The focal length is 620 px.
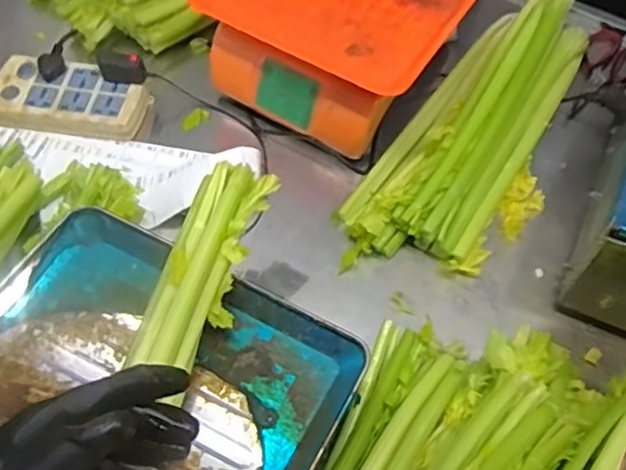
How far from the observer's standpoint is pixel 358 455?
0.550m

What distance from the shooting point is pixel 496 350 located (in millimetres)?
586

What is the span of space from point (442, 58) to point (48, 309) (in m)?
0.630

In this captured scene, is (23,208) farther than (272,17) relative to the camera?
No

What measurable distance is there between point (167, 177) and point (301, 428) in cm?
38.3

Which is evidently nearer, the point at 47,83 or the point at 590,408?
the point at 590,408

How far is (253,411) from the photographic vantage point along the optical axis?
52.6 centimetres

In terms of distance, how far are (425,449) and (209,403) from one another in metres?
0.205

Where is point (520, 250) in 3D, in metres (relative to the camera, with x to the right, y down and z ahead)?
(0.252, 0.019, 0.727)

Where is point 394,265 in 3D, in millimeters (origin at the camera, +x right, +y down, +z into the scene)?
(100, 38, 739)

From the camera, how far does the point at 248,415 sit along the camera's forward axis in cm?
52.4

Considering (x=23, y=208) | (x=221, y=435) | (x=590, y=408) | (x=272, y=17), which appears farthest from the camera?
(x=272, y=17)

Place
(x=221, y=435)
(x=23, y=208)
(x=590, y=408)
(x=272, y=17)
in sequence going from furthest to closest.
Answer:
(x=272, y=17) > (x=23, y=208) > (x=590, y=408) > (x=221, y=435)

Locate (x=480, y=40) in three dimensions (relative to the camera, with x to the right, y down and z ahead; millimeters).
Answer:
(234, -264, 869)

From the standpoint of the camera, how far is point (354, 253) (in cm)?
72.0

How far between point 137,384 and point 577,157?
64.4 centimetres

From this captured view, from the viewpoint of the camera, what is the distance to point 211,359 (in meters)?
0.553

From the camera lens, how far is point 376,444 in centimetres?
55.4

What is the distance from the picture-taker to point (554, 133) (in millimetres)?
826

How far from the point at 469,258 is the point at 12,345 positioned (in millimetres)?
473

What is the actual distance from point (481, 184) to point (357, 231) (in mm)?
157

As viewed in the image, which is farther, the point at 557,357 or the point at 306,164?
the point at 306,164

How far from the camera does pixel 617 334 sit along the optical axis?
690 millimetres
